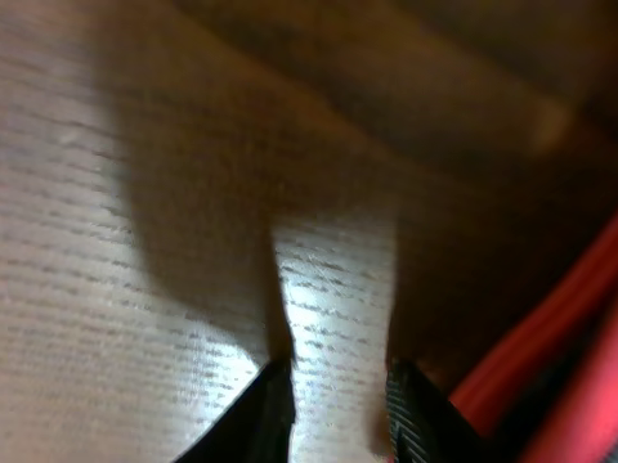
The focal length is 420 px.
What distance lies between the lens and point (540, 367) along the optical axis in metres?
0.092

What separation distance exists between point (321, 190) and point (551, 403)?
7.5 cm

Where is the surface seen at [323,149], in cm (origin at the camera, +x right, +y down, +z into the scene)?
(0.3, -1.4, 7.3)

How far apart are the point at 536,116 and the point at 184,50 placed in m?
0.061

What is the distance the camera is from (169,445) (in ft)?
0.351

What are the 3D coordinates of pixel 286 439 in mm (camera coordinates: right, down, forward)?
(-5, 50, 101)

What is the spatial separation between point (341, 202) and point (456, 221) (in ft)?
0.077

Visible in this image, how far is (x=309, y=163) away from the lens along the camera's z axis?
0.075 meters

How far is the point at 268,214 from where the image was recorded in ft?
0.258

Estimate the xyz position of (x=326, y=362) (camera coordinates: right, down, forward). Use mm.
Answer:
(4, 30, 97)

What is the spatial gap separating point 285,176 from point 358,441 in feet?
0.254

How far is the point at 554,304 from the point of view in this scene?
88 millimetres

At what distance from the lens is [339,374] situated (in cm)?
9.9

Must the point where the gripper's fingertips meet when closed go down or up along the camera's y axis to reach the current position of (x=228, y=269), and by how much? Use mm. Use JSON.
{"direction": "up", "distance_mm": 26}

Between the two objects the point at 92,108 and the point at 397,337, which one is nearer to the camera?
the point at 92,108

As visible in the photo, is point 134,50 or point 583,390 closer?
point 134,50

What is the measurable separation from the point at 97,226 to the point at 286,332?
43 millimetres

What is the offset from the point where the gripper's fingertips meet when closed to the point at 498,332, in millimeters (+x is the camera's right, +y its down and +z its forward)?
(39, -10, 1)

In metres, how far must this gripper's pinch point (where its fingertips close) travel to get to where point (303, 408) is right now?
0.015

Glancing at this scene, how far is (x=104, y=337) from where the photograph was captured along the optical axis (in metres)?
0.090

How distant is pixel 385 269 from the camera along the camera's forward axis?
86mm

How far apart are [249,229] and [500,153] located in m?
0.049

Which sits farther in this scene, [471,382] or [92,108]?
[471,382]

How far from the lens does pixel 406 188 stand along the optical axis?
77mm

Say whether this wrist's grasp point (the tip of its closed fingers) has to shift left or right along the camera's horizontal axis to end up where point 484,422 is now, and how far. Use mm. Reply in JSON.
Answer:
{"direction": "right", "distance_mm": 36}
